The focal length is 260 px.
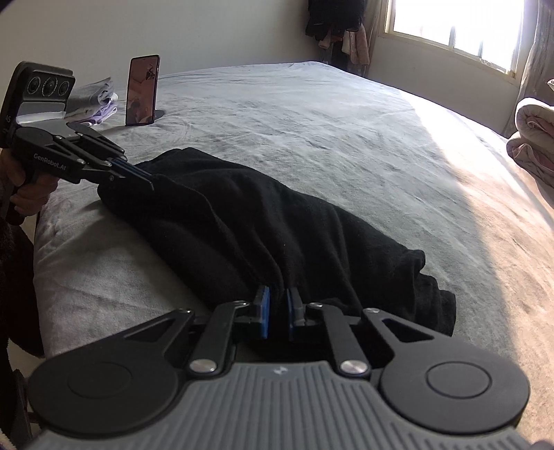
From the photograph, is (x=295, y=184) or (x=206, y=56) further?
(x=206, y=56)

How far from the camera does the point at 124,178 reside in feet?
0.64

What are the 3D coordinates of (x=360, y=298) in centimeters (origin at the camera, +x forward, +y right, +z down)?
(15.3, 5.2, 4.3)

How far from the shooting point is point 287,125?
48.0cm

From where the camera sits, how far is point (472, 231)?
0.885 feet

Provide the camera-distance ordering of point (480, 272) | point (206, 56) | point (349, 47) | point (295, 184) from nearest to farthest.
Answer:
point (480, 272)
point (295, 184)
point (206, 56)
point (349, 47)

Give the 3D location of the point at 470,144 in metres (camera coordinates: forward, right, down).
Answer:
(0.595, 0.588, -0.262)

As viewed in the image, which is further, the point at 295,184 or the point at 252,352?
the point at 295,184

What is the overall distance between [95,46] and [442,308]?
1974 millimetres

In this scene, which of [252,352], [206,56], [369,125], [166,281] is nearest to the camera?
[252,352]

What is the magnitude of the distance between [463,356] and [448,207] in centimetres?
32.8

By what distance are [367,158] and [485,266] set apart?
0.821ft

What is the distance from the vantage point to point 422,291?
162mm

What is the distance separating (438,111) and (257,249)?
1193mm

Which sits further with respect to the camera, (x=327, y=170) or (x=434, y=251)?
(x=327, y=170)

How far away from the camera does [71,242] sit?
0.669ft

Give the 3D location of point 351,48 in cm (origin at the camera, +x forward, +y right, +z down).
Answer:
(202.1, 72.6, -180.5)

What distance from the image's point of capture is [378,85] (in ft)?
4.10

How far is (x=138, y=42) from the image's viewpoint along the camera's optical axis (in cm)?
119.4

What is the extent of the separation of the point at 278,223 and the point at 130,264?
13.5 cm

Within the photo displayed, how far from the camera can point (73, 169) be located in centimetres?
15.3

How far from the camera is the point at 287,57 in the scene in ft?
6.98

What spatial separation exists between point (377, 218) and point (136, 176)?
0.817ft
